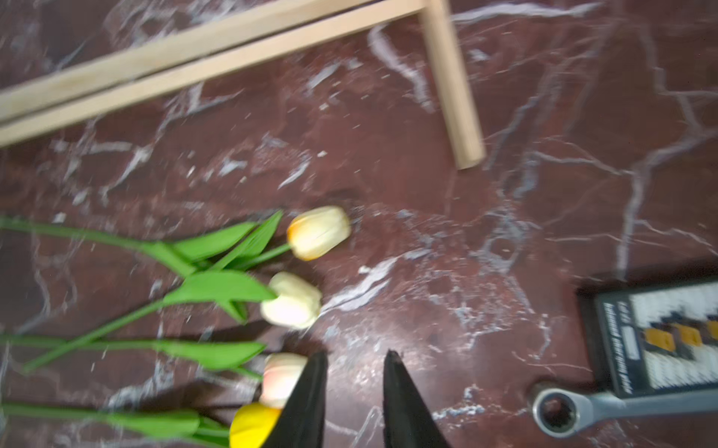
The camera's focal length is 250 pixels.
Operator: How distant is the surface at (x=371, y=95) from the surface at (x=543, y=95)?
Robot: Straight line: 142 millimetres.
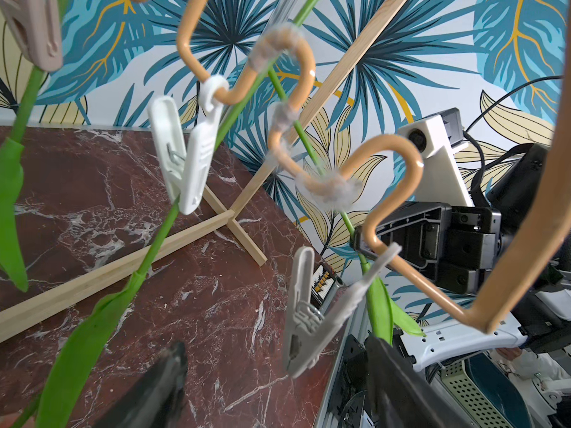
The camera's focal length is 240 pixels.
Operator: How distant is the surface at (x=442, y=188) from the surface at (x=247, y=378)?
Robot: Straight line: 388 millimetres.
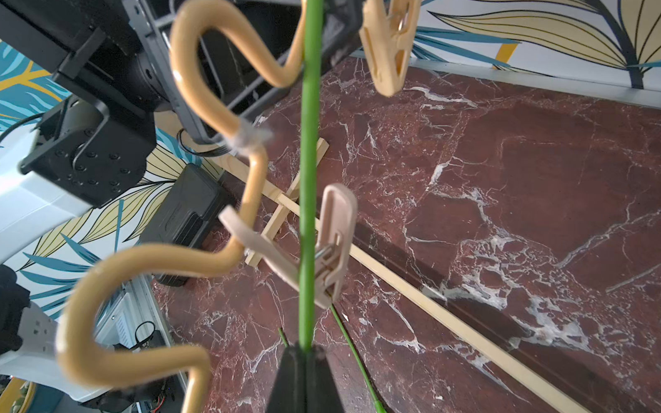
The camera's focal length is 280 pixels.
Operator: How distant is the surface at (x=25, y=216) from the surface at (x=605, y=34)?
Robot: Straight line: 606 millimetres.
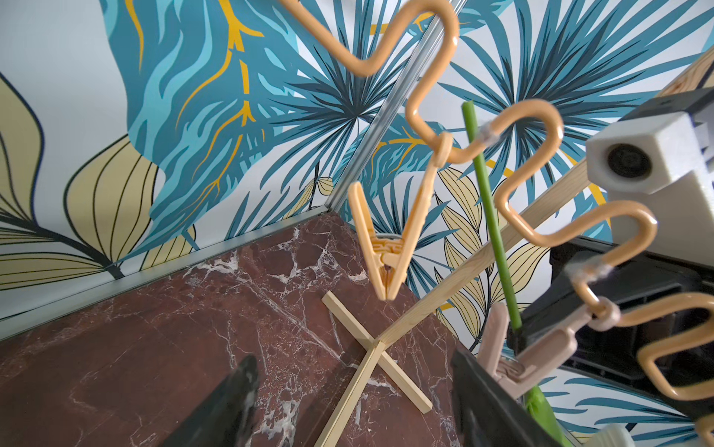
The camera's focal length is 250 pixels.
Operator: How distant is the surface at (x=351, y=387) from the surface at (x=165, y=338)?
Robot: Straight line: 266 millimetres.
